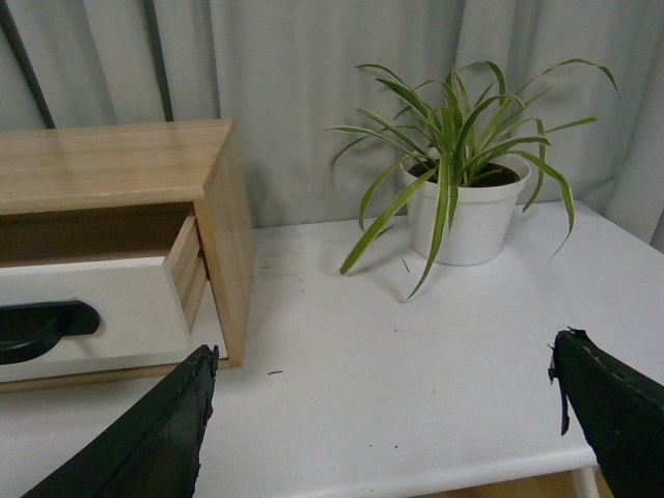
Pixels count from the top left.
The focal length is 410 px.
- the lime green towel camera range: Not in frame
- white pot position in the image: x=463, y=213
